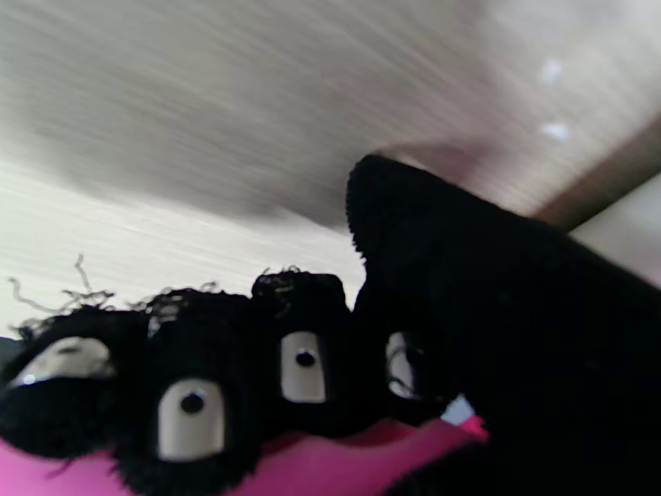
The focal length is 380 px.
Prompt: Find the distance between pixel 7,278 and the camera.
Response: 157 mm

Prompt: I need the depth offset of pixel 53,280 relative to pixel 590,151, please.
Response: 66 mm

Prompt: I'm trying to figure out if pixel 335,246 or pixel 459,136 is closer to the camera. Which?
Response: pixel 459,136

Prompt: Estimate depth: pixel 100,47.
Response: 62 mm

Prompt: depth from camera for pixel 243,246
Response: 132 mm

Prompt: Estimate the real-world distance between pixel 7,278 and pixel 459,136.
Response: 194 mm

